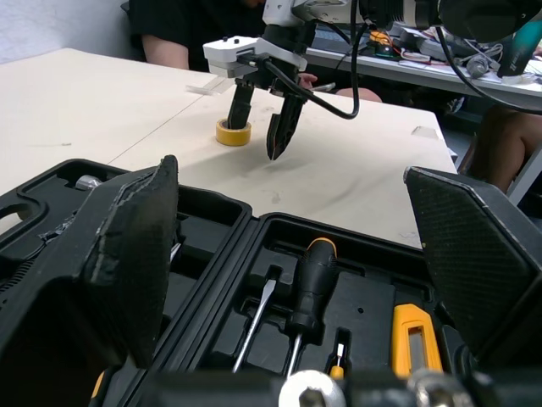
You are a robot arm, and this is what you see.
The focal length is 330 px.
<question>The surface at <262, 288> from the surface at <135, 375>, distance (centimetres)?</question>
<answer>Best guess: 9.2 cm.</answer>
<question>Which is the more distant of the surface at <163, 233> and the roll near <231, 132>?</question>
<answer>Farther: the roll near <231, 132></answer>
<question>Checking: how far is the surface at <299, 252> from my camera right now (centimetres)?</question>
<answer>About 27.3 cm from the camera.</answer>
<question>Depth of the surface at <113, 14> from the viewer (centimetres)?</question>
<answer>Looks like 93.9 cm.</answer>
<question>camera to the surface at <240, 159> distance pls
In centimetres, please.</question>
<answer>Close to 43.5 cm.</answer>
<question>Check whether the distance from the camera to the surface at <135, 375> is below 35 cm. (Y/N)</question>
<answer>Y.</answer>
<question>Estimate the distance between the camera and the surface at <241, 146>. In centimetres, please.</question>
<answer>It's about 47.0 cm away.</answer>
